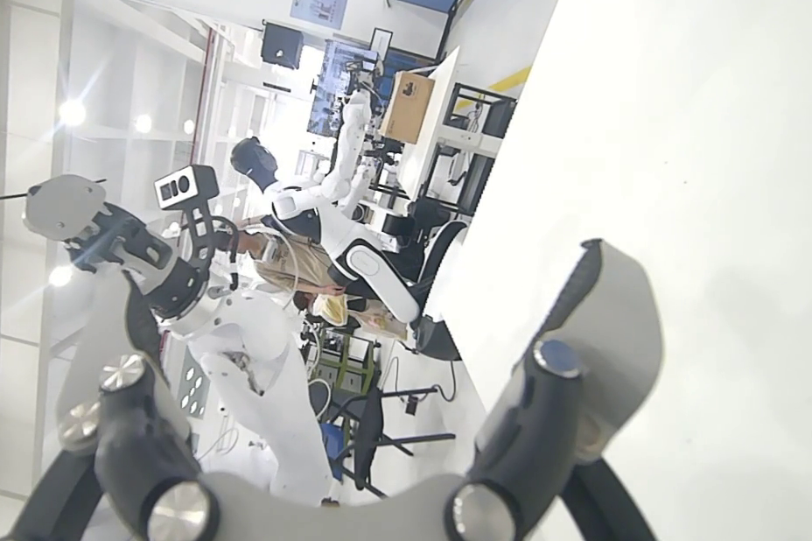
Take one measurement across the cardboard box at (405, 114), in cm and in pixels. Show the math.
True size ≈ 29.6 cm
Edge pixels: (399, 140), (415, 75)
Apparent size = √((415 - 399)² + (140 - 75)²) = 67 px
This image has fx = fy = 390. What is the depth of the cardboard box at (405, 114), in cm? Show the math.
Depth = focal length · true size / apparent size = 390 · 29.6 / 67 = 172.3 cm
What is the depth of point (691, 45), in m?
0.275
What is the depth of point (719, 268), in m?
0.221
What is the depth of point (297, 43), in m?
4.321
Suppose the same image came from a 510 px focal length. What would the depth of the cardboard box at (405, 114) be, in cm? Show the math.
Depth = focal length · true size / apparent size = 510 · 29.6 / 67 = 225.3 cm
